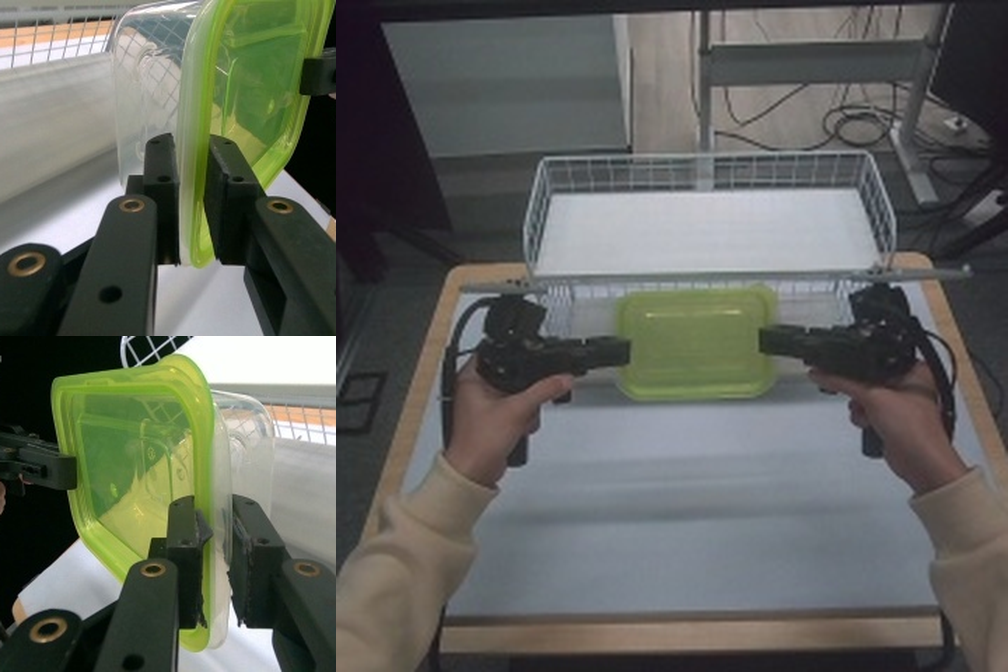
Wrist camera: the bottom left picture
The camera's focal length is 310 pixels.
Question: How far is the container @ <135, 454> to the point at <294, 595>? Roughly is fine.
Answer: 14 cm

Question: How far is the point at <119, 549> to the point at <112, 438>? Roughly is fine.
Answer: 8 cm

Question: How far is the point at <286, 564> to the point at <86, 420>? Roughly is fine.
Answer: 18 cm

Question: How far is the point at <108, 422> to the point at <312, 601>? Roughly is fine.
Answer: 17 cm

